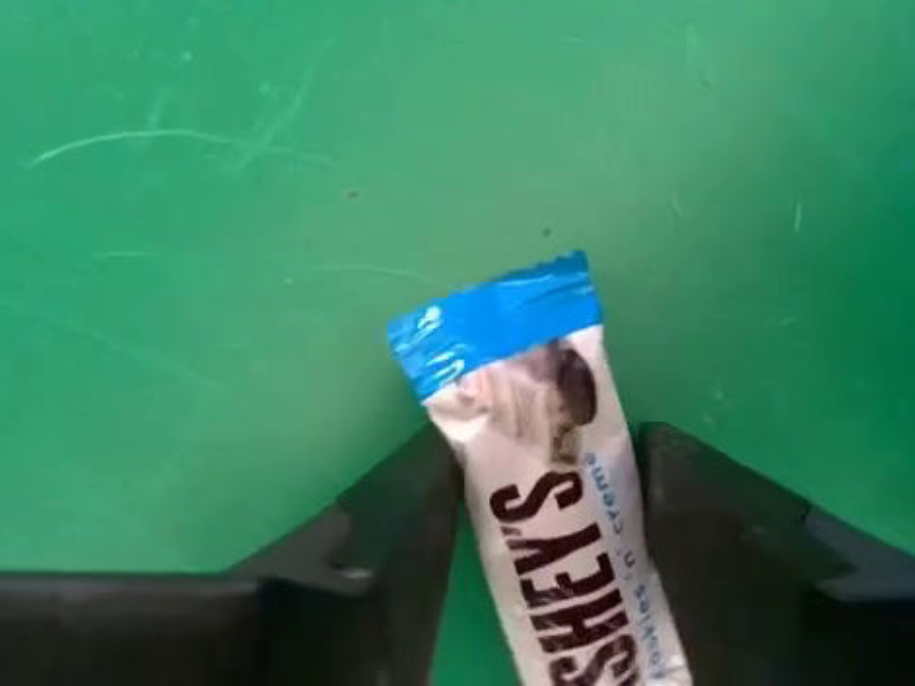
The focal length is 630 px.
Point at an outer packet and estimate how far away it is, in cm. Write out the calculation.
Position in the image: (500, 354)
Endpoints: (470, 514), (635, 467)
Apparent span = sqrt((635 - 470)**2 + (514 - 467)**2) = 172 px
Actual span ~ 2.6 cm
Distance = focal length * actual span / apparent span = 630 * 2.6 / 172 = 9.5 cm
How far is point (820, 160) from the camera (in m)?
0.117
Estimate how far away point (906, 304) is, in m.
0.114
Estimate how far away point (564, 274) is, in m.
0.093
